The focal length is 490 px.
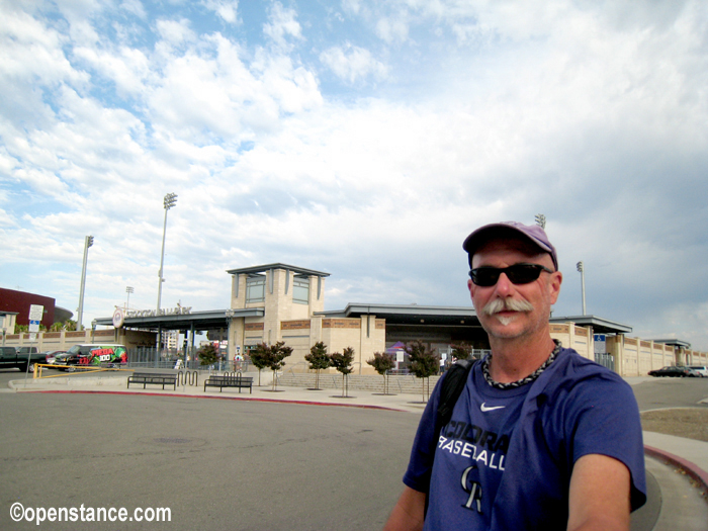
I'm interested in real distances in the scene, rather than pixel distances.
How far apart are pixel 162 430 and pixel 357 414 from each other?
760 centimetres

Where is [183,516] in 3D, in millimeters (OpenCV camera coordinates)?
(-1896, 2790, 5449)

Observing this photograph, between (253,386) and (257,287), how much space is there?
16501 millimetres

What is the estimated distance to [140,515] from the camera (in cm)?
547

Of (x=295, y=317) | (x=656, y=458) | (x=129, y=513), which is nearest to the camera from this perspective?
(x=129, y=513)

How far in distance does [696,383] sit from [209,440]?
41777 mm

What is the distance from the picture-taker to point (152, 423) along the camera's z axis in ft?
40.7

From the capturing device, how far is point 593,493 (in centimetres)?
134

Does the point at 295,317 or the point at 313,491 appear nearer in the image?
the point at 313,491

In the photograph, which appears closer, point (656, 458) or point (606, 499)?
point (606, 499)

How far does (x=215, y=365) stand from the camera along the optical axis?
133 ft

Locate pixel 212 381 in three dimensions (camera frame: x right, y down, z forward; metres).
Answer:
(-7.74, 6.38, 26.88)

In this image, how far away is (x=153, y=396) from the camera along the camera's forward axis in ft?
70.5

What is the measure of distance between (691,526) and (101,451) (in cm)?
882

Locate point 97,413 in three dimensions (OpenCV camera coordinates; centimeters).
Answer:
(-742, 427, 1418)

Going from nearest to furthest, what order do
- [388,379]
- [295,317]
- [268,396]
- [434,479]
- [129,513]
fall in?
[434,479] < [129,513] < [268,396] < [388,379] < [295,317]

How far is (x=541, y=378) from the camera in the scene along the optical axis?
1.64 metres

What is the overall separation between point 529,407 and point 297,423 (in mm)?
12855

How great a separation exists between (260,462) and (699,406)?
20411 millimetres

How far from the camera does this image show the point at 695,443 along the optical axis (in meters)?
10.8

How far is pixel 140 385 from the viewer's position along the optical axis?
29.9m

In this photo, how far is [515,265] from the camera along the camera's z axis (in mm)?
1894

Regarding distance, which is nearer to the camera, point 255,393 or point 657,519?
point 657,519
